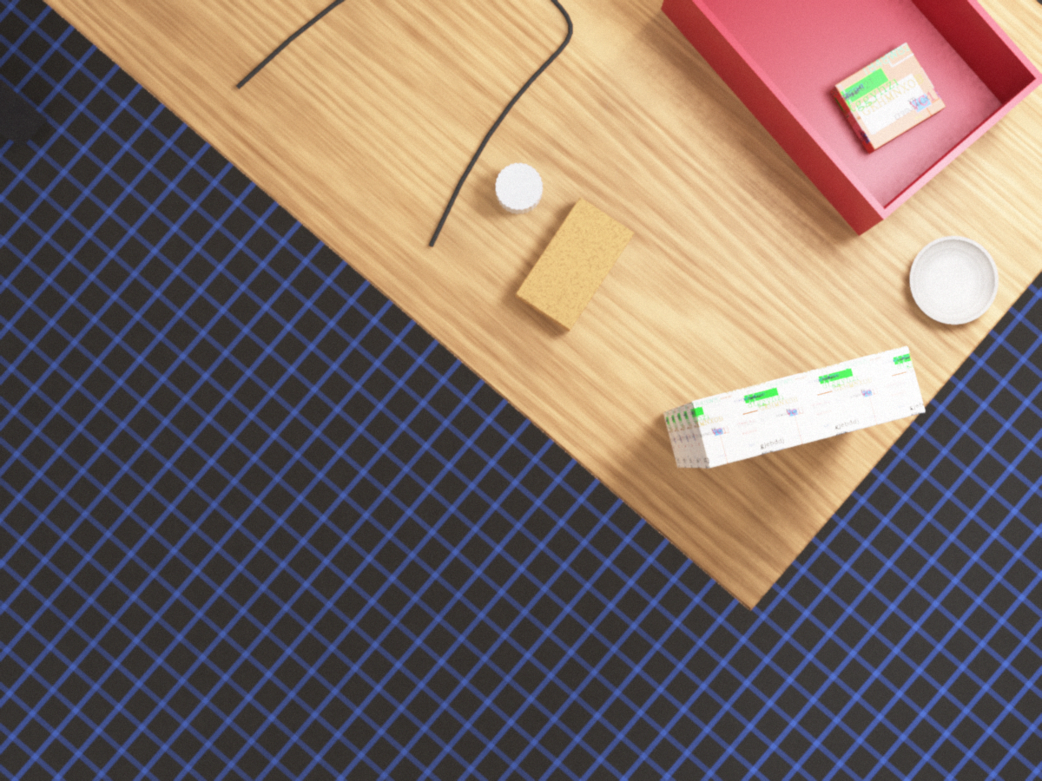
Along the camera's viewing axis, the box near <794, 410> is 1.44 m out.
Comparing the cap near <518, 188> and pixel <254, 220>, the more distant object is pixel <254, 220>.
Weighing the bowl near <953, 279> against pixel <839, 517> for camera distance, the nearer is the bowl near <953, 279>.
The image puts pixel <1027, 554> at a depth of 2.60 m.
Of pixel <568, 31> and pixel <1015, 324>, the more distant from the viewpoint is pixel <1015, 324>.
Seen from the camera, pixel <558, 11> lies at a depth of 1.75 m.
From where the picture was taken, pixel <860, 90> is about 1.72 m away.
